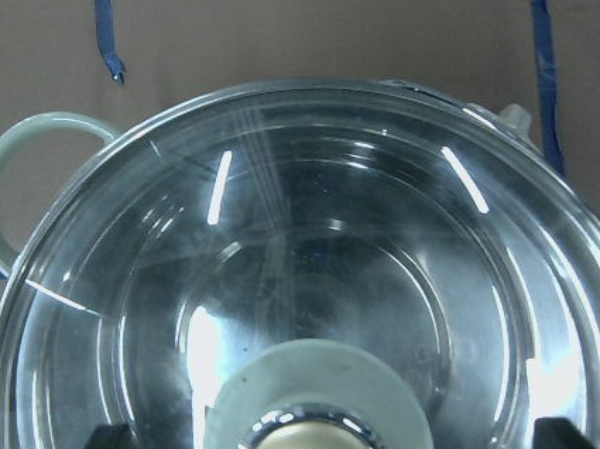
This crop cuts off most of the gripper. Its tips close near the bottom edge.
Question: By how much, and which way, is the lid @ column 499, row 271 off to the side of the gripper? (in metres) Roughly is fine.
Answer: Best guess: 0.08 metres right.

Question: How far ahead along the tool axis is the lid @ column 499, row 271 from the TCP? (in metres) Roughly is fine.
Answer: Roughly 0.12 metres.

